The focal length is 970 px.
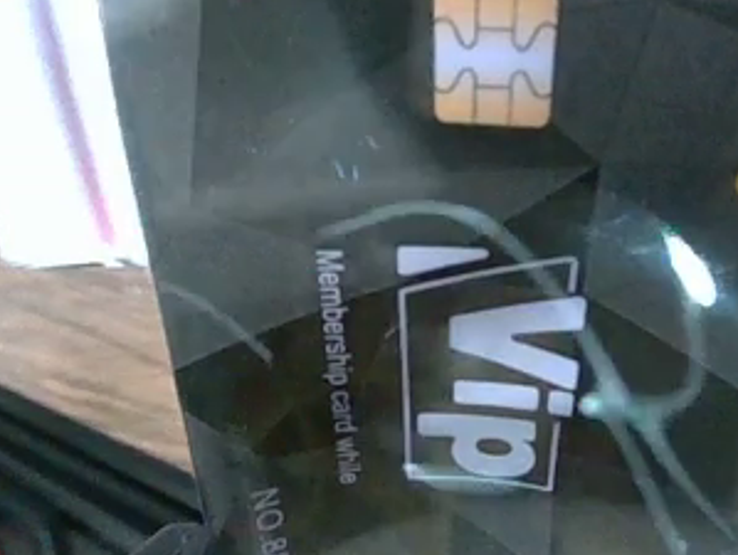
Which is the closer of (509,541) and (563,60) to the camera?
(563,60)

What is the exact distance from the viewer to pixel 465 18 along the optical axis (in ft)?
0.216

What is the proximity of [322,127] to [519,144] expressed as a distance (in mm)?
15

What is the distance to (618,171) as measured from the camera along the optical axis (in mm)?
70

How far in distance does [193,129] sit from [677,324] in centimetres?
4.1

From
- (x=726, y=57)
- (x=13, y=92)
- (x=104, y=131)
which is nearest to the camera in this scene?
(x=726, y=57)

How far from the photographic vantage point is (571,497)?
9.0 cm

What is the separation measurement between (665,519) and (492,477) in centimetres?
1.7

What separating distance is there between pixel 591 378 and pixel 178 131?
0.040 meters

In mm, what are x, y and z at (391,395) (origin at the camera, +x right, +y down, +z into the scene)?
(2, 10, 86)

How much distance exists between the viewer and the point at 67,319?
0.384 m

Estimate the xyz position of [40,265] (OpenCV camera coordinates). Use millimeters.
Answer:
(-115, -5, 353)

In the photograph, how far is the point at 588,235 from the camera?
74 millimetres

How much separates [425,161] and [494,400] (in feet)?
0.080

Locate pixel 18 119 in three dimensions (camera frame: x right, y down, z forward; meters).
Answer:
(-0.116, -0.053, 0.331)

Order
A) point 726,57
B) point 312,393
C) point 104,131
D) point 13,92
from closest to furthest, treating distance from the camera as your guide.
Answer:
1. point 726,57
2. point 312,393
3. point 104,131
4. point 13,92

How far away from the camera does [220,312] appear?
0.272 feet

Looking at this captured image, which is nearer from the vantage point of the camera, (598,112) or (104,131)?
(598,112)

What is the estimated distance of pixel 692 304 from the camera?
0.076m

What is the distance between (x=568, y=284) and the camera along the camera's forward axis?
77 mm

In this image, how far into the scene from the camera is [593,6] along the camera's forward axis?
0.064 metres

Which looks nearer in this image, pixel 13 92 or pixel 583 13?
pixel 583 13

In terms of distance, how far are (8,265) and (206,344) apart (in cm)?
34.6
